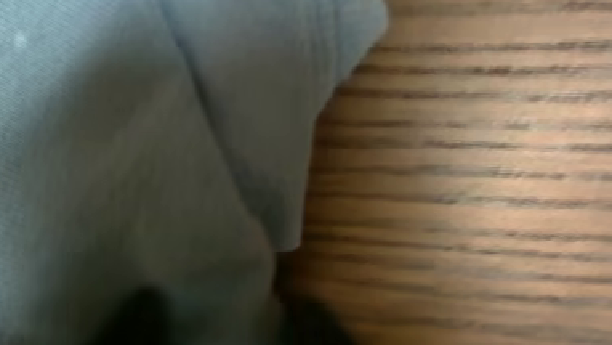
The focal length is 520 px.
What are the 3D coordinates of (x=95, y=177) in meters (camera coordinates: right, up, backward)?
(-0.035, -0.001, -0.083)

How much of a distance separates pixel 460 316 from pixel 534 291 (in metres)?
0.013

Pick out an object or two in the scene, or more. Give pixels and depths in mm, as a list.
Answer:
- blue cloth (37, 82): 80 mm

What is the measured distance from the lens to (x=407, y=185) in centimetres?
10.1

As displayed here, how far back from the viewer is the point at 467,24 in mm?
98

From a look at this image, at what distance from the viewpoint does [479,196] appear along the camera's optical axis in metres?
0.100

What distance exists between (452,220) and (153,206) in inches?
2.14

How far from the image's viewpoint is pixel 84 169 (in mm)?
83

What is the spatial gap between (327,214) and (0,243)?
59 millimetres

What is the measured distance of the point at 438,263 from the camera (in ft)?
0.334

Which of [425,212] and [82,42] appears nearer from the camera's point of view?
[82,42]

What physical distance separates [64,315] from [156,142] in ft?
0.108

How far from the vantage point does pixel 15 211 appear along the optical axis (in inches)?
3.18

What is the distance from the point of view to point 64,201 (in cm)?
8.3

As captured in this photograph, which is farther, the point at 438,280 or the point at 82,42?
the point at 438,280

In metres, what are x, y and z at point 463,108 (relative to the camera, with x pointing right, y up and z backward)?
(0.028, 0.012, -0.099)

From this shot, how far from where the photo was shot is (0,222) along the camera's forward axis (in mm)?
80
